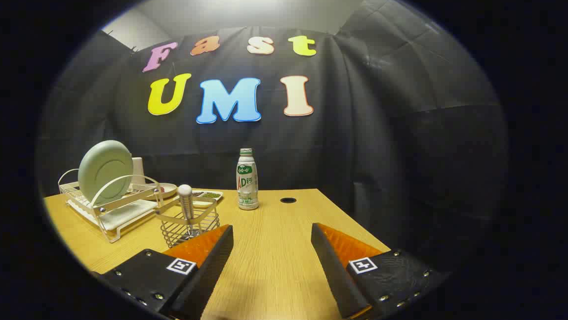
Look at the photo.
From where this photo was taken, how far away is the white-and-green drink bottle? A rough figure will do. Tell me briefly. 45 centimetres or so.
